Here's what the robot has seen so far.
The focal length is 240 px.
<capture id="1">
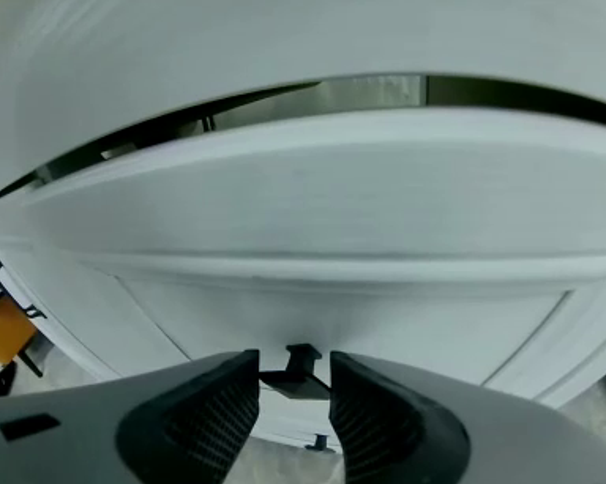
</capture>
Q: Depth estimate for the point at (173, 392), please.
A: 2.5 inches
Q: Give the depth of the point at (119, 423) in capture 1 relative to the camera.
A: 1.7 inches
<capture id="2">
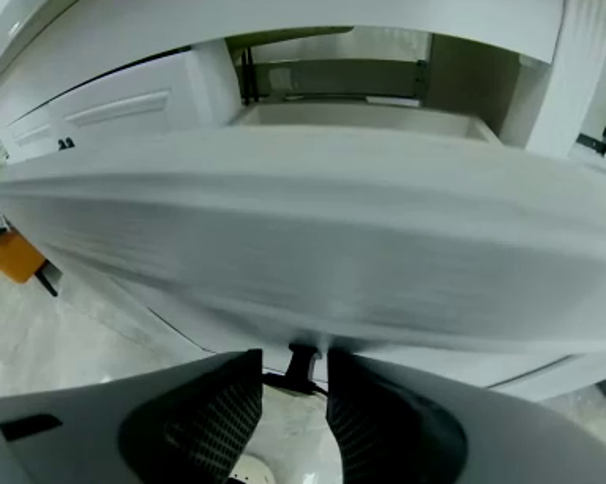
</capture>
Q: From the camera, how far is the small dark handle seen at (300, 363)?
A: 4.2 inches
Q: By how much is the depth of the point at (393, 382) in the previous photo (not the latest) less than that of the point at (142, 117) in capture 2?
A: 5.2 inches
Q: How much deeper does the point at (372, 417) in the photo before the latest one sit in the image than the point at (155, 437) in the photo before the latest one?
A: 1.3 inches
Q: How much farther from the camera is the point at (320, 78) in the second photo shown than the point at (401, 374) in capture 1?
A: 17.5 inches
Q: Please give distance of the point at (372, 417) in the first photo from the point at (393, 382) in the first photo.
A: 0.6 inches
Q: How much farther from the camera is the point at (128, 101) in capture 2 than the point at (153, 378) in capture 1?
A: 5.0 inches
